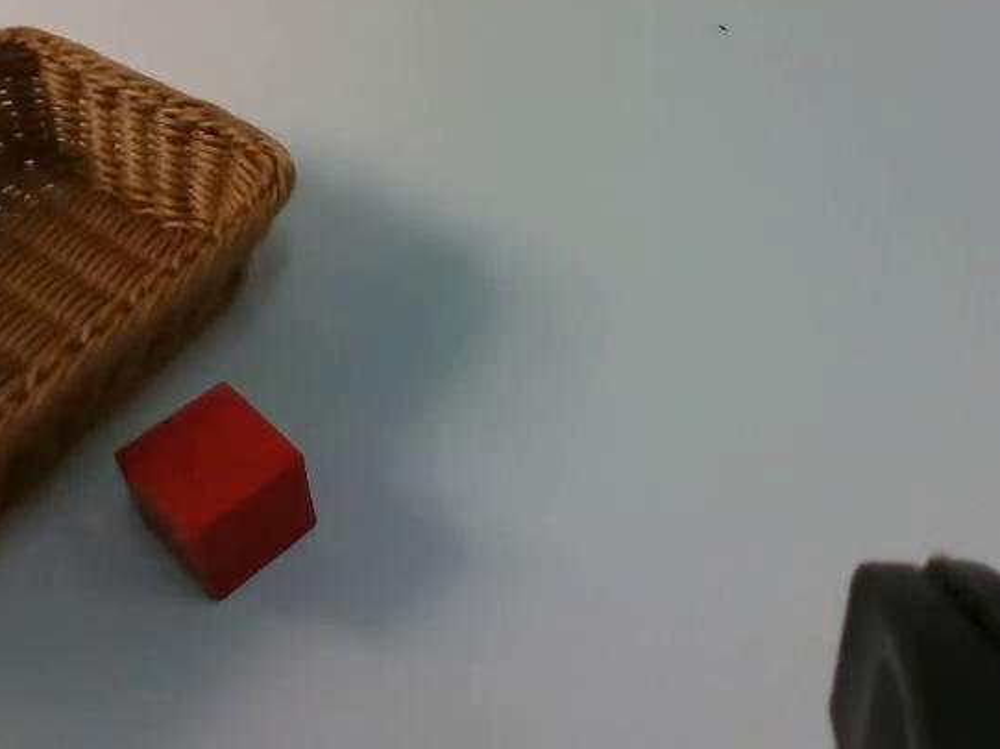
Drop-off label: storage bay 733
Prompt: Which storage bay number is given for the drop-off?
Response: Storage bay 733

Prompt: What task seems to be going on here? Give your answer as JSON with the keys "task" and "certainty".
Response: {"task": "placing the red block in the wicker basket", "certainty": "likely"}

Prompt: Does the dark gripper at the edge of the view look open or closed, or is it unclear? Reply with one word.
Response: Unclear

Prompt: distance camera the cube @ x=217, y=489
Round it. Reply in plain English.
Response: By my estimate, the cube @ x=217, y=489 is 16 inches from the camera.

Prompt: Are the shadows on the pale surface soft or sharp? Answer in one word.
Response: Soft

